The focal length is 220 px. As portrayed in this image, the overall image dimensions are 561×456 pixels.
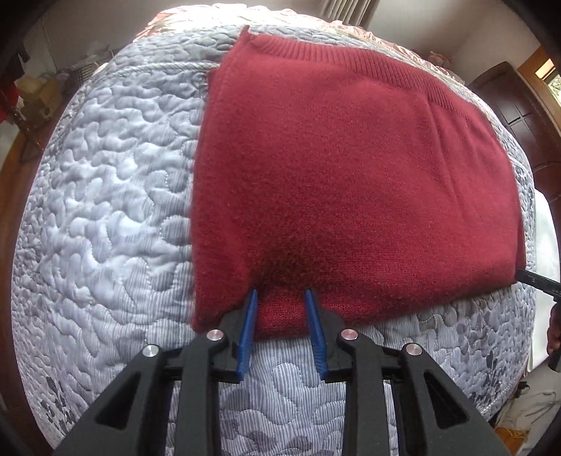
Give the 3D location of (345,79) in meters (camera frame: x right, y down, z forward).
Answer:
(0.066, -0.153, 0.177)

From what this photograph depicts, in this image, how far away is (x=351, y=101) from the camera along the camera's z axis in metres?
0.167

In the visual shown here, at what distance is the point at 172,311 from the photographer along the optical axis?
97 millimetres

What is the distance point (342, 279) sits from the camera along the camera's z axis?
118mm

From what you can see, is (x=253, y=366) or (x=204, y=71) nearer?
(x=253, y=366)

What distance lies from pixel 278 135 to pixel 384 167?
8.4 centimetres

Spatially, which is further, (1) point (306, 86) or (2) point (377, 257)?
(1) point (306, 86)

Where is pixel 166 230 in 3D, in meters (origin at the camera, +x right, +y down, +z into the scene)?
(-0.067, 0.001, 0.114)

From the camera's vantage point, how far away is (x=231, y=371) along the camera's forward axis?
6.0 centimetres

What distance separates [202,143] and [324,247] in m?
0.097

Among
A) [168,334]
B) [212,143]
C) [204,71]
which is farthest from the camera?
[204,71]

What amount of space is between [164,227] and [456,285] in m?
0.220

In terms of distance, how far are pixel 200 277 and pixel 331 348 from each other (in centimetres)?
6.8

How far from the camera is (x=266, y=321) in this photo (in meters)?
0.108

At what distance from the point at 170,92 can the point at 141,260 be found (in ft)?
0.522

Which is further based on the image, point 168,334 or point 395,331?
point 395,331

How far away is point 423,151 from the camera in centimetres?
17.0

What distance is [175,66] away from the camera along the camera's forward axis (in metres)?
0.161

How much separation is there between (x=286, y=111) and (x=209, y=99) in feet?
0.198

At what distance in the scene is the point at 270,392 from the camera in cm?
9.5

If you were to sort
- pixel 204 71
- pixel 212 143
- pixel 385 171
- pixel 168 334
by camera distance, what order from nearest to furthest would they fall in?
pixel 168 334 < pixel 212 143 < pixel 385 171 < pixel 204 71

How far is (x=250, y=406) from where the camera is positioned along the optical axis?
8.8cm

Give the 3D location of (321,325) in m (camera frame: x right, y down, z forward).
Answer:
(0.017, 0.041, 0.083)
